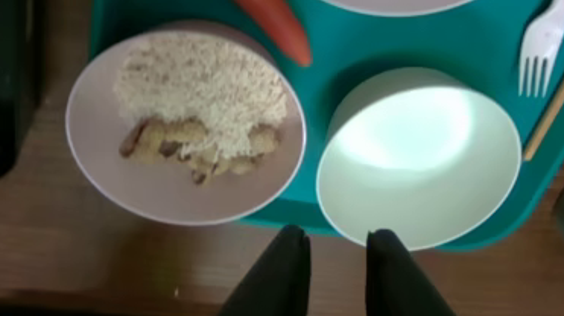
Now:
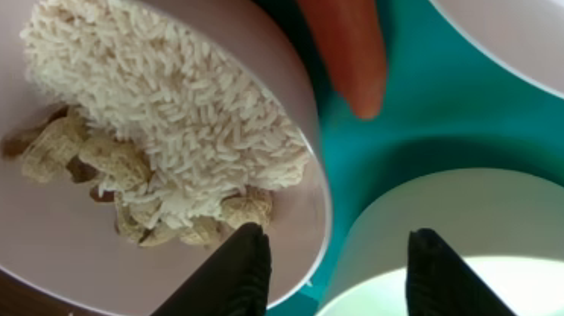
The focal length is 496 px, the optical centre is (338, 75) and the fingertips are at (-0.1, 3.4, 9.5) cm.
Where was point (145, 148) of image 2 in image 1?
[199, 118]
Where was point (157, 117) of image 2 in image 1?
[201, 100]
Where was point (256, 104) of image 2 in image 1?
[248, 76]
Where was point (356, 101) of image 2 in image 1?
[297, 58]
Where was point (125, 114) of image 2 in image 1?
[184, 105]
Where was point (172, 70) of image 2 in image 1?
[201, 73]
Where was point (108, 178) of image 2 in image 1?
[185, 144]
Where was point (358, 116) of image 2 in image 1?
[301, 66]
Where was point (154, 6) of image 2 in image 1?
[181, 44]
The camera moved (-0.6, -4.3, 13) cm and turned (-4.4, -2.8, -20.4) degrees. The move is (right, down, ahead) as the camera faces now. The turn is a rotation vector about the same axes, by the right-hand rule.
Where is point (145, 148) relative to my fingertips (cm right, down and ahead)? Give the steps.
Match in image 1: (199, 118)
Lens distortion: small
With the camera's turn undone = (199, 118) rotated by (4.4, 2.8, 20.4) degrees = (225, 34)
Parallax in y = 34 - 148 = -114 px
Pixels from centre = 34 - 75 = -41 px
Depth = (focal length * move down - pixels from centre * move ahead) / parallax = (496 * (-4.3) - (-41) * 13) / (-114) = (-2132.8 - (-533)) / (-114) = -1599.8 / (-114) = 14.0 cm
Right of the camera = (x - centre x) * depth / focal length = (145 - 338) * 14.0 / 496 = -5.4 cm
Down from the camera = (y - centre y) * depth / focal length = (148 - 75) * 14.0 / 496 = 2.1 cm
From the fingertips = (right, down, depth) - fingertips = (-5.4, 2.1, 14.0) - (-0.1, 3.4, 9.5) = (-5.3, -1.3, 4.5) cm
Is that point where the fingertips would close? no
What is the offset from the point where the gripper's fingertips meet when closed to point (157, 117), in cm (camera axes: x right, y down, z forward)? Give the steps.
Match in image 1: (201, 100)
Lens distortion: small
With the camera's turn undone = (201, 100) rotated by (4.4, 2.8, 20.4) degrees = (233, 18)
Parallax in y = 18 - 117 = -99 px
Pixels from centre = 18 - 75 = -57 px
Depth = (focal length * move down - pixels from centre * move ahead) / parallax = (496 * (-4.3) - (-57) * 13) / (-99) = (-2132.8 - (-741)) / (-99) = -1391.8 / (-99) = 14.1 cm
Right of the camera = (x - centre x) * depth / focal length = (157 - 338) * 14.1 / 496 = -5.1 cm
Down from the camera = (y - centre y) * depth / focal length = (117 - 75) * 14.1 / 496 = 1.2 cm
From the fingertips = (right, down, depth) - fingertips = (-5.1, 1.2, 14.1) - (-0.1, 3.4, 9.5) = (-5.0, -2.2, 4.6) cm
Is that point where the fingertips would close? no
